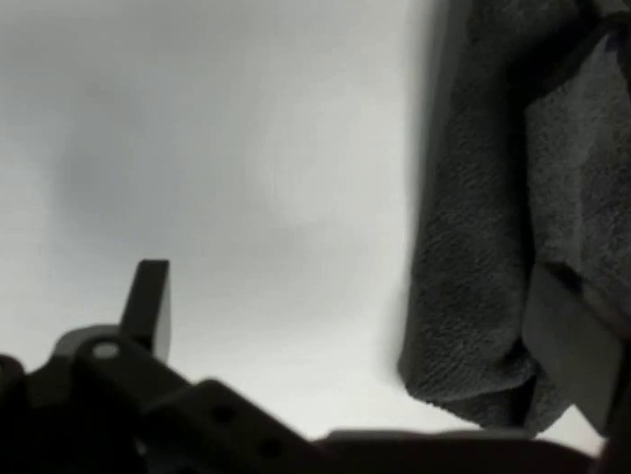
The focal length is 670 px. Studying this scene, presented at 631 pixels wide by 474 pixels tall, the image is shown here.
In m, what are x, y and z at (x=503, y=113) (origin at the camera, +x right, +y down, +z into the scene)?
(0.069, -0.046, 0.258)

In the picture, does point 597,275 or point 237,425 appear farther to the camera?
point 597,275

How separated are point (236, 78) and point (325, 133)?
0.039 metres

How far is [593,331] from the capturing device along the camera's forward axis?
0.143 m

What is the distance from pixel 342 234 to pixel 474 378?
0.266ft

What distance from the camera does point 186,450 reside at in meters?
0.088

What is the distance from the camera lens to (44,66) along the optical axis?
21.5cm

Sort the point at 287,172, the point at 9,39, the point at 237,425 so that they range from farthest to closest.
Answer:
the point at 287,172 > the point at 9,39 > the point at 237,425

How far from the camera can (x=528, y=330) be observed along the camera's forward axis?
0.171 metres

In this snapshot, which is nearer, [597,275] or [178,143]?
[178,143]

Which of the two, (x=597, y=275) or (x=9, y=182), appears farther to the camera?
(x=597, y=275)

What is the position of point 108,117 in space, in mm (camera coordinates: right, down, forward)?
(-72, -42, 224)

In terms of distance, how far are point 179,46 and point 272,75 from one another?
34mm

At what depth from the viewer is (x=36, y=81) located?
0.215 m

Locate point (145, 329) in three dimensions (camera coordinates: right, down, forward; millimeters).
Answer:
(-32, 18, 124)

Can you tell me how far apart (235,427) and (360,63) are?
180 mm

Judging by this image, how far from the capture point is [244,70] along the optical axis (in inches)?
9.18

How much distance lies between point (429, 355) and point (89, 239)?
140mm

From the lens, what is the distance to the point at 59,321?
9.19 inches

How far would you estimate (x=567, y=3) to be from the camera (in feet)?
0.808

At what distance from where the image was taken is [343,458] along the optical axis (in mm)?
86

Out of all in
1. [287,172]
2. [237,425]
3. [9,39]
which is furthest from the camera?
[287,172]

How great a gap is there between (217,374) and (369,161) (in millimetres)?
99
